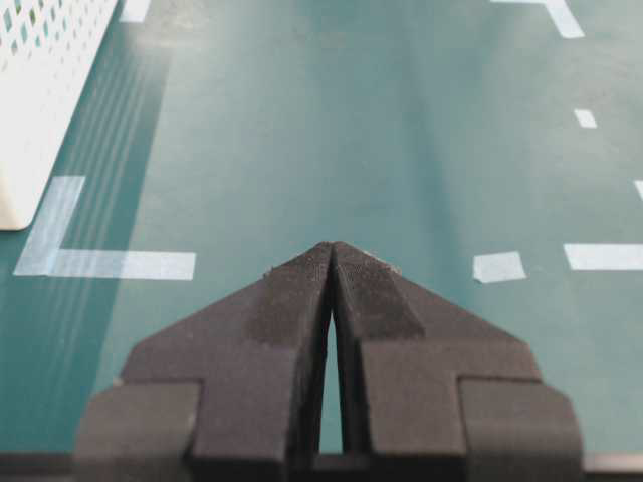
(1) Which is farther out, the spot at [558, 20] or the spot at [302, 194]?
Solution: The spot at [558, 20]
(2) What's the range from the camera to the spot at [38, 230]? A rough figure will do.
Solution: 0.34 metres
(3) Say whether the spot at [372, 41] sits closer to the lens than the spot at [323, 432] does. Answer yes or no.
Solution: No
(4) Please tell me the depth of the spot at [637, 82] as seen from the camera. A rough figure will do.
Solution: 0.46 metres
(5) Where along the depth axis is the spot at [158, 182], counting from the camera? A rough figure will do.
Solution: 0.37 metres
